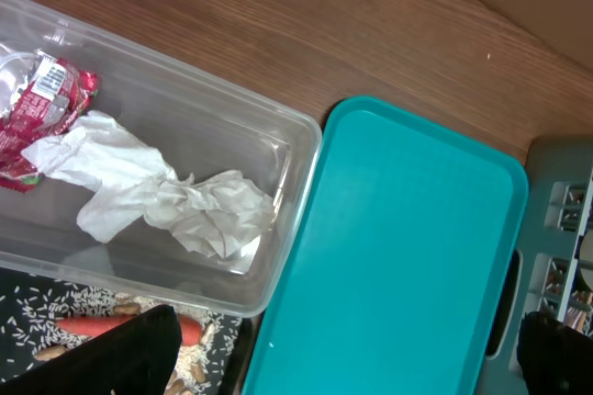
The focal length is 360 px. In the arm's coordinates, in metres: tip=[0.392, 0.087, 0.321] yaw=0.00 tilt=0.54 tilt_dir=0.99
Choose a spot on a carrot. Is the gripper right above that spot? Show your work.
Carrot: at (79, 325)
Where the gripper would land: (260, 227)
Error right in the picture ≈ -0.170 m
Error up in the picture ≈ -0.096 m
Picture right, in the arm's axes = (cos(yaw), sin(yaw)) = (cos(0.00), sin(0.00)) = (1.000, 0.000)
Picture up, in the arm's axes = (-sin(yaw), cos(yaw)) = (0.000, 1.000)
Move = error right × picture right + error up × picture up = -0.170 × (1.000, 0.000) + (-0.096) × (0.000, 1.000) = (-0.170, -0.096) m
Goal = tip + move = (0.392, 0.087) + (-0.170, -0.096) = (0.222, -0.009) m
Distance to move = √((-0.170)² + (-0.096)²) = 0.195 m
Lined up (within 0.02 m)? 0.195 ≥ 0.02, so no
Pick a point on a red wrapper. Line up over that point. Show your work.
Red wrapper: at (59, 92)
Where the gripper would land: (260, 227)
Error right in the picture ≈ -0.169 m
Error up in the picture ≈ 0.118 m
Picture right, in the arm's axes = (cos(yaw), sin(yaw)) = (cos(0.00), sin(0.00)) = (1.000, 0.000)
Picture up, in the arm's axes = (-sin(yaw), cos(yaw)) = (0.000, 1.000)
Move = error right × picture right + error up × picture up = -0.169 × (1.000, 0.000) + 0.118 × (0.000, 1.000) = (-0.169, 0.118) m
Goal = tip + move = (0.392, 0.087) + (-0.169, 0.118) = (0.223, 0.205) m
Distance to move = √((-0.169)² + 0.118²) = 0.206 m
Already lined up (within 0.02 m)? 0.206 ≥ 0.02, so no
